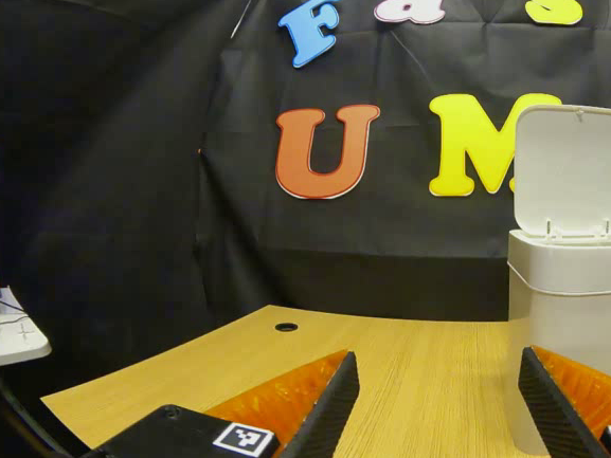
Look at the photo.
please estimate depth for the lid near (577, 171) 31.0 cm
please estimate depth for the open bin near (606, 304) 17.5 cm
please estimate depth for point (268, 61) 98.6 cm
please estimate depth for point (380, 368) 49.3 cm
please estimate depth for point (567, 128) 30.6 cm
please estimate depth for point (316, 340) 62.8 cm
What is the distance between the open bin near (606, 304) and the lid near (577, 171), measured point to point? 23.1 cm
